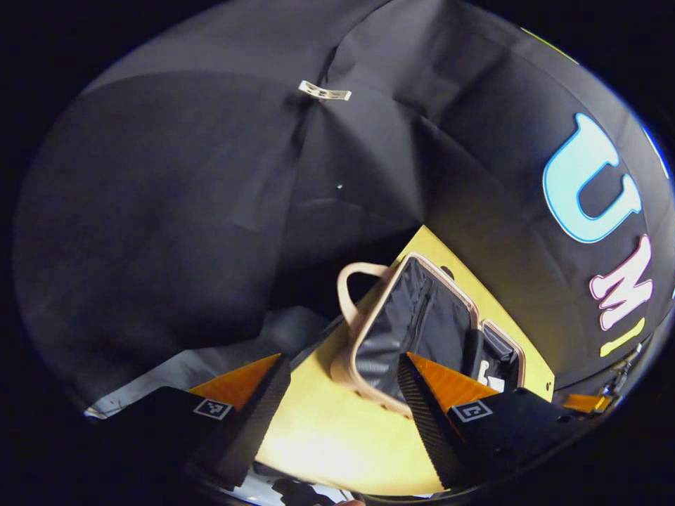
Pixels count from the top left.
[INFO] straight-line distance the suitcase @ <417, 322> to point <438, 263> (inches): 11.7
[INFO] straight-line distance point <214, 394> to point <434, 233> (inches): 27.1
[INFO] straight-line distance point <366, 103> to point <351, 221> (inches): 14.3
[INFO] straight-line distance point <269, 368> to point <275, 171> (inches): 15.6
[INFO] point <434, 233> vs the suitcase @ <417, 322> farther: point <434, 233>
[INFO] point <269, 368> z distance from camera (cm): 11.4
